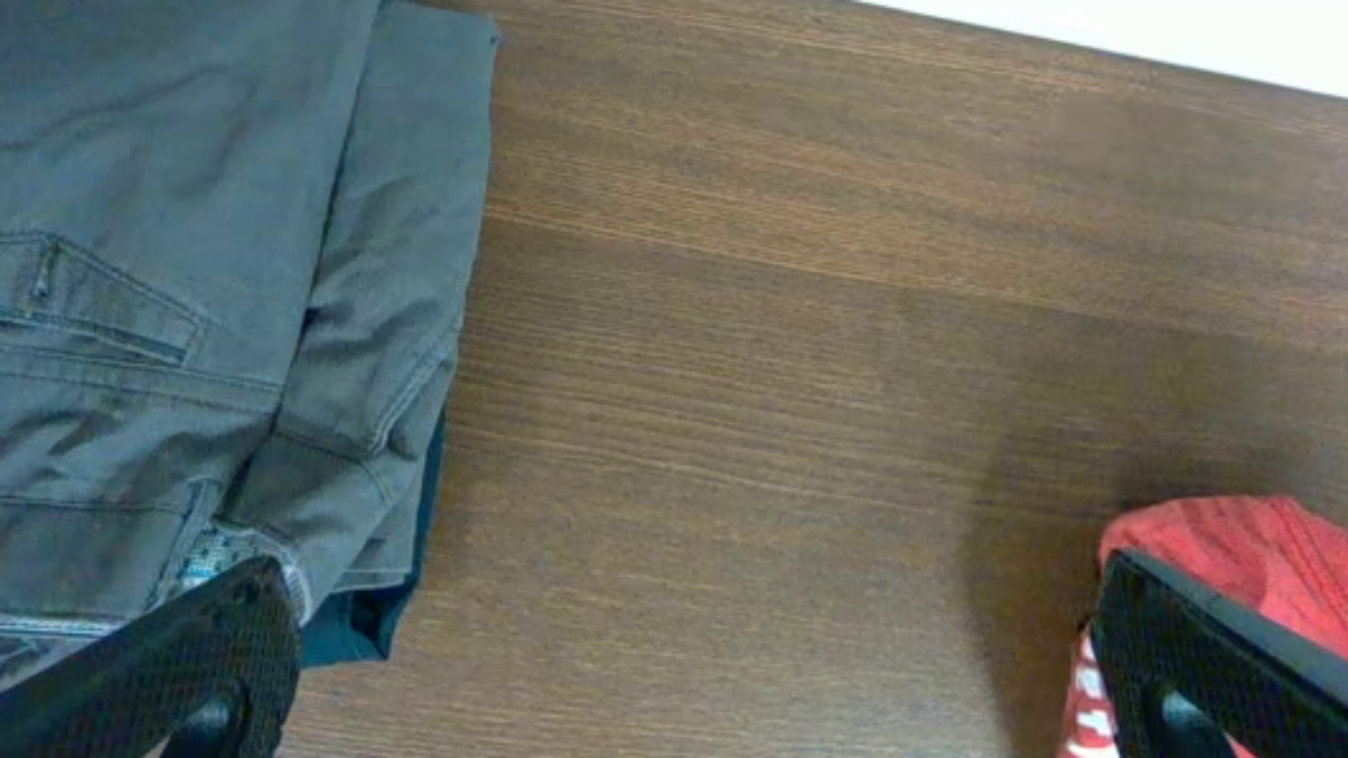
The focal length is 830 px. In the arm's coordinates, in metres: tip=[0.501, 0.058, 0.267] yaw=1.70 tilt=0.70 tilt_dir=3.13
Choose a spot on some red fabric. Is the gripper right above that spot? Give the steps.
Red fabric: pixel (1272, 558)
Spot straight below the gripper: (621, 529)
Error right in the image: about 0.260 m
Error up in the image: about -0.009 m
Image right, in the arm's axes = (cos(yaw), sin(yaw)) = (cos(1.70), sin(1.70)) = (-0.129, 0.992)
Image up, in the arm's axes = (-sin(yaw), cos(yaw)) = (-0.992, -0.129)
Move = error right * image right + error up * image up = 0.260 * (-0.129, 0.992) + (-0.009) * (-0.992, -0.129) = (-0.025, 0.259) m
Goal = tip + move = (0.501, 0.058) + (-0.025, 0.259) = (0.476, 0.317) m
Distance to move = sqrt((-0.025)^2 + 0.259^2) = 0.260 m
Lined up (within 0.02 m)? 0.260 >= 0.02, so no
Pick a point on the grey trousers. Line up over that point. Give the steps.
Grey trousers: pixel (186, 148)
Spot straight below the gripper: (621, 529)
Error right in the image: about -0.165 m
Error up in the image: about 0.134 m
Image right, in the arm's axes = (cos(yaw), sin(yaw)) = (cos(1.70), sin(1.70)) = (-0.129, 0.992)
Image up, in the arm's axes = (-sin(yaw), cos(yaw)) = (-0.992, -0.129)
Move = error right * image right + error up * image up = -0.165 * (-0.129, 0.992) + 0.134 * (-0.992, -0.129) = (-0.112, -0.181) m
Goal = tip + move = (0.501, 0.058) + (-0.112, -0.181) = (0.389, -0.123) m
Distance to move = sqrt((-0.112)^2 + (-0.181)^2) = 0.213 m
Lined up before moving (within 0.02 m)? 0.213 >= 0.02, so no
